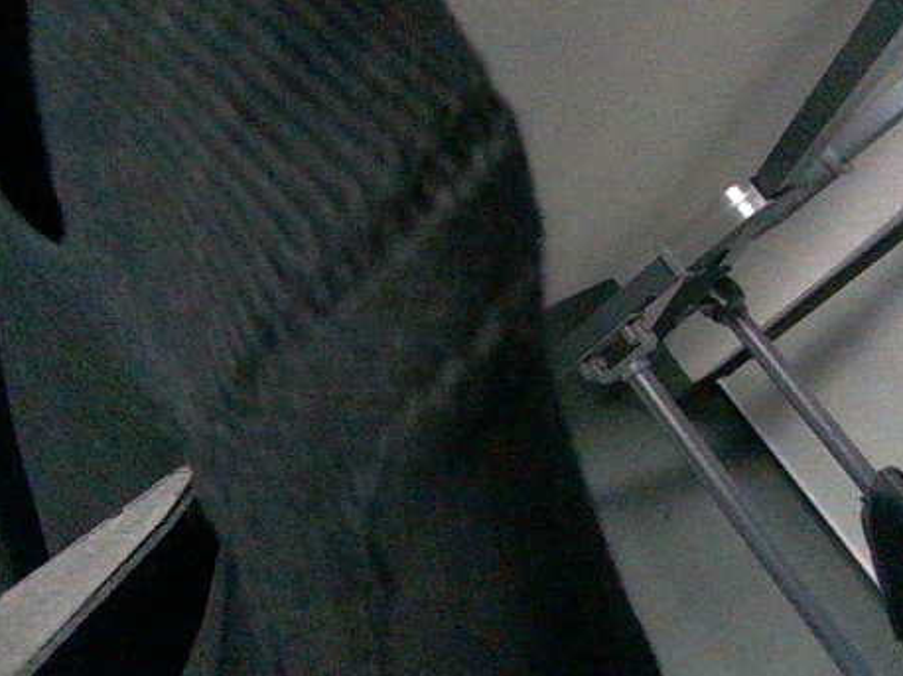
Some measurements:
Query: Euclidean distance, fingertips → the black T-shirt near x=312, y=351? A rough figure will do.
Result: 5 centimeters.
